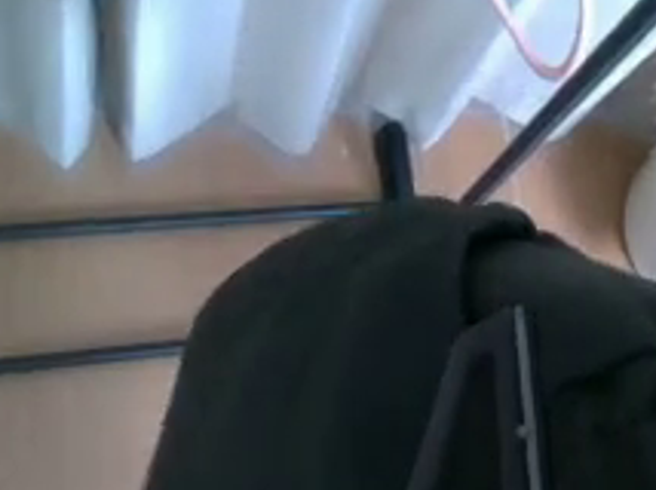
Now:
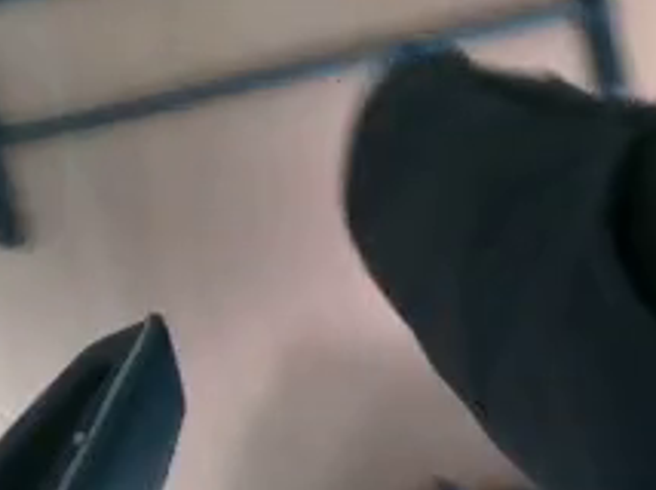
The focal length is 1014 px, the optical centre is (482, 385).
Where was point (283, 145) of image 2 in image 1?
[103, 425]
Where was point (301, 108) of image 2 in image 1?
[127, 387]
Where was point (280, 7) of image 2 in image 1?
[118, 291]
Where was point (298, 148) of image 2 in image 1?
[119, 425]
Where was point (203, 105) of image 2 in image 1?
[26, 375]
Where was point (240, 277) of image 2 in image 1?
out of view
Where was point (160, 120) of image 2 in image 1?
out of view
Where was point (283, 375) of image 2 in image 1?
out of view
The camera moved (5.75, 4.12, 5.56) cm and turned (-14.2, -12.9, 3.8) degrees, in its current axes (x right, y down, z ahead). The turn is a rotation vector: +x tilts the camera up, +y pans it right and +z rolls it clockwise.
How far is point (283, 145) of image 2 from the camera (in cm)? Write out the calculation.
Same point in image 1: (103, 425)
Lens distortion: small
With the camera's turn undone = (103, 425) rotated by (14.2, 12.9, -3.8) degrees = (338, 192)
Parallax in x = 338 - 283 = 55 px
Pixels from centre = 338 - 482 = -144 px
Depth = (focal length * move right - pixels from centre * move ahead) / parallax = (1014 * 5.75 - (-144) * 5.56) / 55 = (5830.5 - (-800.64)) / 55 = 6631.14 / 55 = 120.6 cm
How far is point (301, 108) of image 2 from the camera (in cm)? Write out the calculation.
Same point in image 1: (127, 387)
Lens distortion: small
With the camera's turn undone = (127, 387) rotated by (14.2, 12.9, -3.8) degrees = (356, 152)
Parallax in x = 356 - 301 = 55 px
Pixels from centre = 356 - 482 = -126 px
Depth = (focal length * move right - pixels from centre * move ahead) / parallax = (1014 * 5.75 - (-126) * 5.56) / 55 = (5830.5 - (-700.56)) / 55 = 6531.06 / 55 = 118.7 cm
